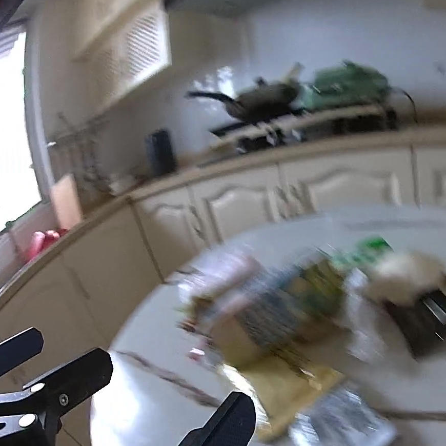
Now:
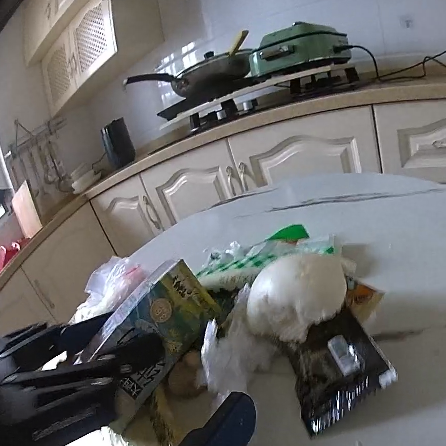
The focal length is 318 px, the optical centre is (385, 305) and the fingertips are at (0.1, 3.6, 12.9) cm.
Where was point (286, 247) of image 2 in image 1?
[374, 251]
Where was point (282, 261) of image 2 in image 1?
[398, 255]
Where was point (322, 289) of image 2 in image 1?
[427, 272]
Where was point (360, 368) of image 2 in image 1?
out of view
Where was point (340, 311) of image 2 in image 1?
[435, 290]
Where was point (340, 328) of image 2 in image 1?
[434, 299]
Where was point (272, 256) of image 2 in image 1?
[368, 256]
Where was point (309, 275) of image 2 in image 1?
[419, 263]
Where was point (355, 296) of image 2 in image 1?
[440, 281]
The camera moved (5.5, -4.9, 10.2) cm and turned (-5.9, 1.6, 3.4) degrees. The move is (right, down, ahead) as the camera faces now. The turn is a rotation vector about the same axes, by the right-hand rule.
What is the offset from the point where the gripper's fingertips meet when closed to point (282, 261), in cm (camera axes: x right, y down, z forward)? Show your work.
Match in image 1: (398, 255)
Lens distortion: small
Without the rotation = (398, 255) rotated by (5.9, -1.6, -3.4) degrees = (385, 220)
Shift in x = 385 - 282 = 103 px
Pixels from centre = 385 - 385 = 0 px
Depth = (focal length * move right - pixels from centre * move ahead) / shift = (318 * 5.5 - 0 * 10.2) / 103 = (1749 - 0) / 103 = 1749 / 103 = 17.0 cm
Right of the camera ≈ -5.8 cm
Down from the camera ≈ -2.5 cm
Offset = (right, down, depth) - fingertips = (-5.8, -2.5, 17.0) - (0.1, 3.6, 12.9) = (-5.9, -6.1, 4.1) cm
Is that point where the fingertips would close? no
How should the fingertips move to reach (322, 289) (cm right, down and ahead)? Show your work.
Match in image 1: (427, 272)
Lens distortion: small
Without the rotation = (427, 272) rotated by (5.9, -1.6, -3.4) degrees = (416, 236)
Shift in x = 416 - 322 = 94 px
Pixels from centre = 416 - 385 = 31 px
Depth = (focal length * move right - pixels from centre * move ahead) / shift = (318 * 5.5 - 31 * 10.2) / 94 = (1749 - 316.2) / 94 = 1432.8 / 94 = 15.2 cm
Right of the camera = (x - centre x) * depth / focal length = (322 - 385) * 15.2 / 318 = -3.0 cm
Down from the camera = (y - centre y) * depth / focal length = (289 - 305) * 15.2 / 318 = -0.8 cm
Offset = (right, down, depth) - fingertips = (-3.0, -0.8, 15.2) - (0.1, 3.6, 12.9) = (-3.1, -4.4, 2.3) cm
Is that point where the fingertips would close? no
